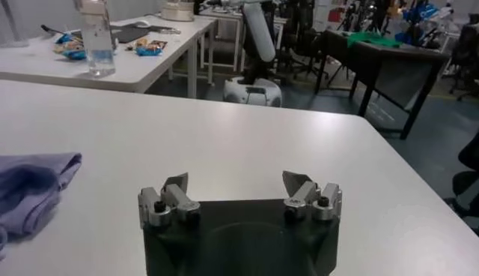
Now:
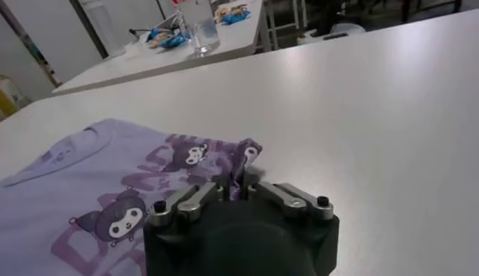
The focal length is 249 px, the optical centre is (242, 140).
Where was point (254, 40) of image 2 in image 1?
[145, 79]
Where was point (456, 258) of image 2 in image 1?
[112, 250]
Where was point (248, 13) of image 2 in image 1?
[160, 51]
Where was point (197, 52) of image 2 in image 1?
[89, 74]
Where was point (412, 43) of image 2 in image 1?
[229, 119]
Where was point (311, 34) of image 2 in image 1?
[238, 81]
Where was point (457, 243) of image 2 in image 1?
[121, 243]
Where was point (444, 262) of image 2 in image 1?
[104, 252]
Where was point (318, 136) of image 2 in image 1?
[111, 169]
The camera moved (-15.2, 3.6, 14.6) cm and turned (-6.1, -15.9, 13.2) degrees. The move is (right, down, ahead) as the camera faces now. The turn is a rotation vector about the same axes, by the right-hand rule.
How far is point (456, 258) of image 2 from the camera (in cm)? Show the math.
Match in image 1: (112, 250)
Lens distortion: small
Without the rotation = (112, 250) rotated by (6.1, 15.9, -13.2) degrees = (215, 228)
Shift in x = 215 − 456 = -241 px
Pixels from centre = 215 − 242 = -27 px
Depth = (focal length × move right − pixels from centre × move ahead) / shift = (249 × (-15.2) − (-27) × 14.6) / (-241) = (-3784.8 − (-394.2)) / (-241) = -3390.6 / (-241) = 14.1 cm
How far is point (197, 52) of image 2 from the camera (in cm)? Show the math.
Match in image 1: (89, 74)
Lens distortion: small
Without the rotation = (89, 74) rotated by (6.1, 15.9, -13.2) degrees = (157, 81)
Shift in x = 157 − 197 = -40 px
Pixels from centre = 157 − 242 = -85 px
Depth = (focal length × move right − pixels from centre × move ahead) / shift = (249 × (-15.2) − (-85) × 14.6) / (-40) = (-3784.8 − (-1241)) / (-40) = -2543.8 / (-40) = 63.6 cm
